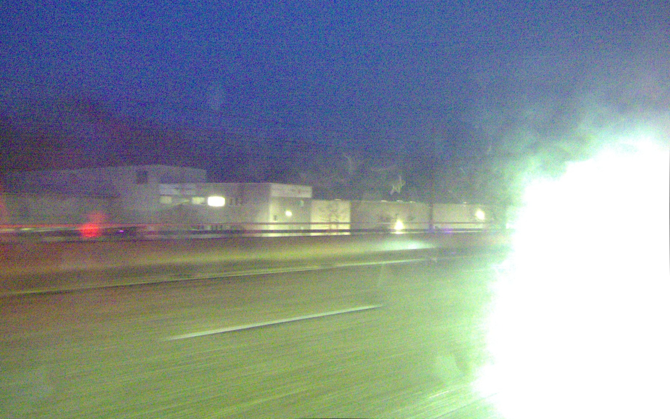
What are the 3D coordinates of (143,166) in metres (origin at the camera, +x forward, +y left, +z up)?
(58.37, 32.87, 7.43)

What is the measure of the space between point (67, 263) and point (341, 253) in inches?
231

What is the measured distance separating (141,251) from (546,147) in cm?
2593

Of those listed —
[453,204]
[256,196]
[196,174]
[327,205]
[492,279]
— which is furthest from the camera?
[453,204]

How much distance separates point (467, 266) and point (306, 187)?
1718 inches

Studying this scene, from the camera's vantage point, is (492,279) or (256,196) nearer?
(492,279)

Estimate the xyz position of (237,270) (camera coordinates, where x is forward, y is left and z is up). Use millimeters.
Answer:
(7734, 2247, -1266)

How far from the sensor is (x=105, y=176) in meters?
64.5

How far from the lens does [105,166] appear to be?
6400 cm

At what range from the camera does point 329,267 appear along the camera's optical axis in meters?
8.75

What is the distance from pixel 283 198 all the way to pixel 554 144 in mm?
32513

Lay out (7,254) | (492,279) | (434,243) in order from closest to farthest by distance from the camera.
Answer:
(7,254), (492,279), (434,243)

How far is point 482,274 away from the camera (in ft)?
26.5

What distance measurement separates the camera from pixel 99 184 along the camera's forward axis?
65.8 metres

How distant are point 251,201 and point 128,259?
39832 mm

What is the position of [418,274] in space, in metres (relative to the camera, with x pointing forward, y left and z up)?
(7.88, -1.86, -1.37)

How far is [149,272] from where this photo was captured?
6.84 meters

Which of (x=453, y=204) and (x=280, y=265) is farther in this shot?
(x=453, y=204)

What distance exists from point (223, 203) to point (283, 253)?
4291 cm

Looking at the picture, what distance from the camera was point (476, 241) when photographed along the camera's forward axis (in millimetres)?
12242

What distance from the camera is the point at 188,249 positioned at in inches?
290

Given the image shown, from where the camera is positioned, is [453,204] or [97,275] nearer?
[97,275]

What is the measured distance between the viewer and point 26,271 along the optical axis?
19.4ft
